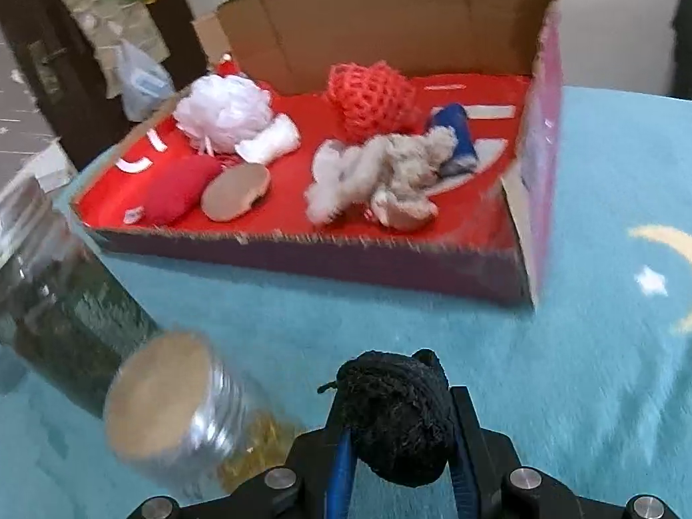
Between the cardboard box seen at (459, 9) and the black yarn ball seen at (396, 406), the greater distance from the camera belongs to the cardboard box.
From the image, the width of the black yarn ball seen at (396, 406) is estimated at 0.026 meters.
